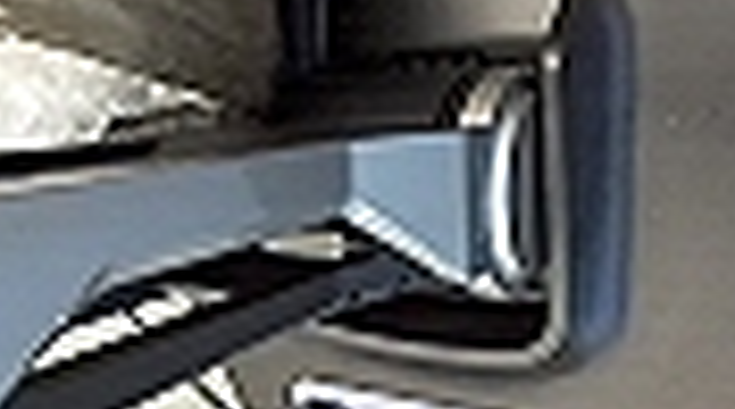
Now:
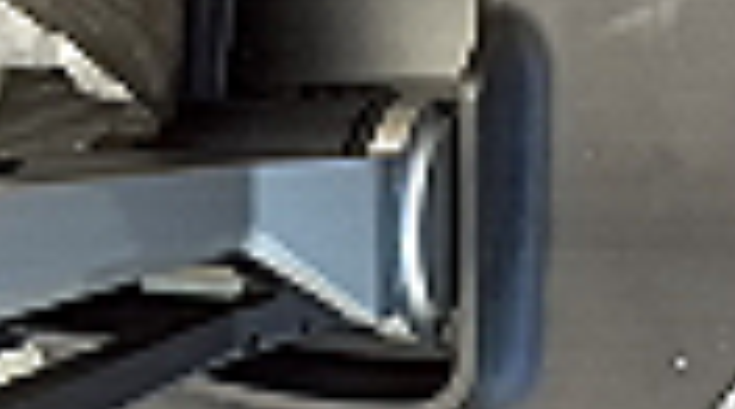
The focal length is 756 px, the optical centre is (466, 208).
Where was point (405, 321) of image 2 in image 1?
[495, 279]
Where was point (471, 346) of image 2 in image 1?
[562, 300]
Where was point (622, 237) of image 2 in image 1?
[708, 195]
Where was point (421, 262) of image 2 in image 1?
[508, 226]
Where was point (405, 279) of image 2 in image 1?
[492, 242]
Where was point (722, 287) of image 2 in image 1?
out of view
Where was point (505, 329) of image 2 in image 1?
[596, 283]
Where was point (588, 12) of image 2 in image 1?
out of view
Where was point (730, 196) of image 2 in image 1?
out of view
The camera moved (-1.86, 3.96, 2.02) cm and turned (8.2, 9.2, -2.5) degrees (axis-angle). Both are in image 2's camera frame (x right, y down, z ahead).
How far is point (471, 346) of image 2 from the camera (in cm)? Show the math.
In image 1: (562, 300)
Lens distortion: small
Corrected for the turn = (562, 300) rotated by (-8.2, -9.2, 2.5) degrees = (434, 413)
Shift in y = 413 − 346 = 67 px
Pixels from centre = 413 − 208 = 205 px
Depth = (focal length × move down − pixels from centre × move ahead) ÷ shift = (756 × 3.96 − 205 × 2.02) ÷ 67 = (2993.76 − 414.1) ÷ 67 = 2579.66 ÷ 67 = 38.5 cm
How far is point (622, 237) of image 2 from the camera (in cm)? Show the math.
In image 1: (708, 195)
Lens distortion: small
Corrected for the turn = (708, 195) rotated by (-8.2, -9.2, 2.5) degrees = (579, 310)
Shift in y = 310 − 237 = 73 px
Pixels from centre = 310 − 208 = 102 px
Depth = (focal length × move down − pixels from centre × move ahead) ÷ shift = (756 × 3.96 − 102 × 2.02) ÷ 73 = (2993.76 − 206.04) ÷ 73 = 2787.72 ÷ 73 = 38.2 cm
